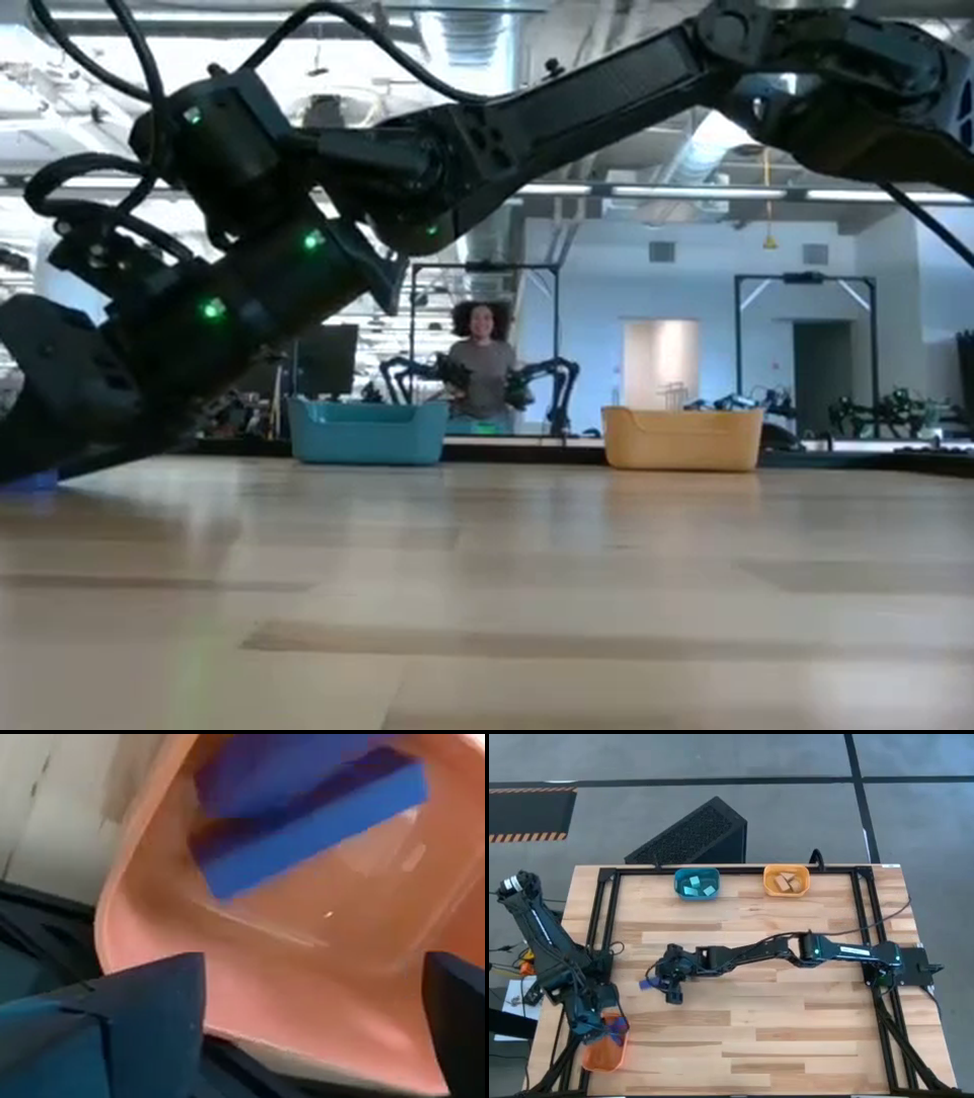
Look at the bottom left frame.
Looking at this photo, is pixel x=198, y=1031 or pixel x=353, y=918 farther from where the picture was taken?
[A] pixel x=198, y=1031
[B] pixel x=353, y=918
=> B
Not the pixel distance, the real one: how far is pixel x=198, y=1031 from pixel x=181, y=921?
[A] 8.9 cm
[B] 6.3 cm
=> A
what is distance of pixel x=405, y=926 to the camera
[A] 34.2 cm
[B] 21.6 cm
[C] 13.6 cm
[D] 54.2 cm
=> B
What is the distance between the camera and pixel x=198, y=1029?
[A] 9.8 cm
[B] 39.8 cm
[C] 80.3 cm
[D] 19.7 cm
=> A
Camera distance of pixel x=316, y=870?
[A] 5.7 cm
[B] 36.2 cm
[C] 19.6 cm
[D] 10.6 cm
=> C
